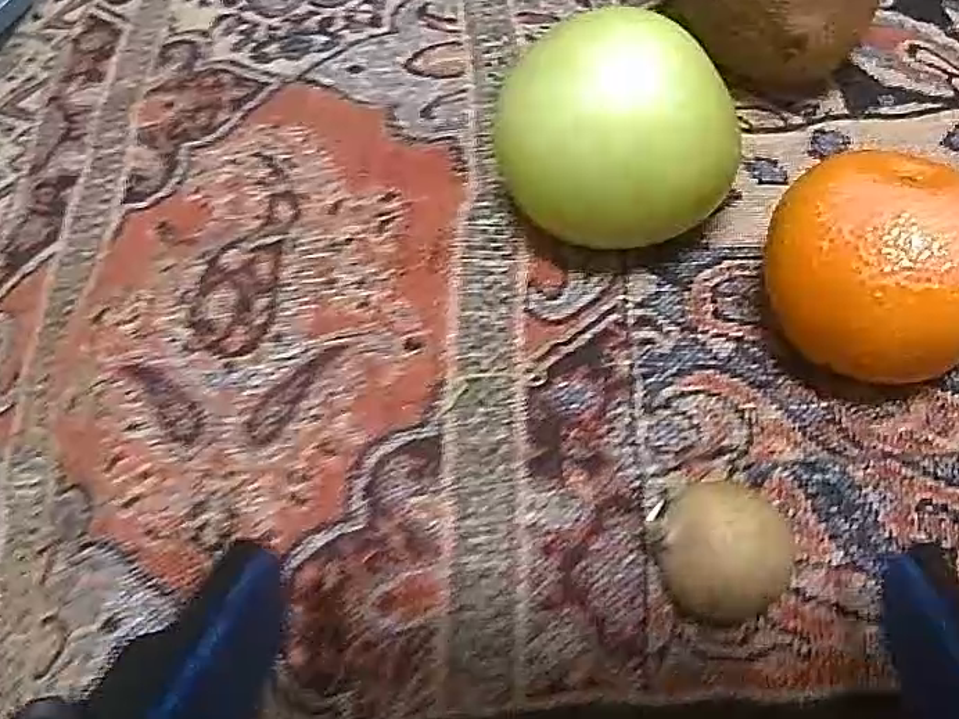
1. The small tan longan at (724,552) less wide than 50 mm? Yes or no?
Yes.
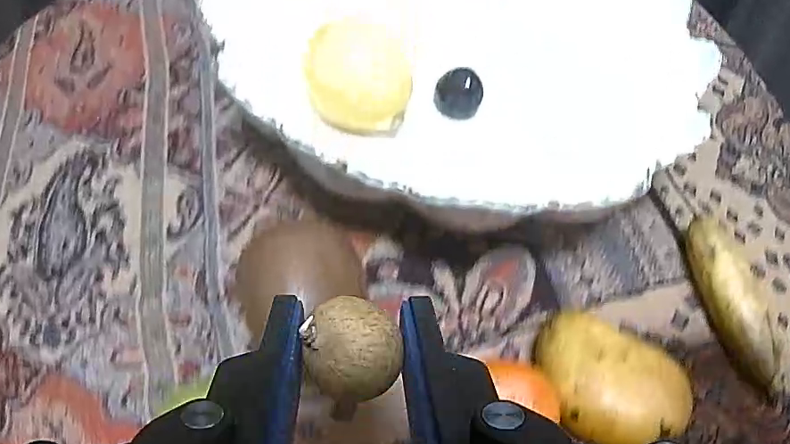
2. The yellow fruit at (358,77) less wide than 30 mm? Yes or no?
No.
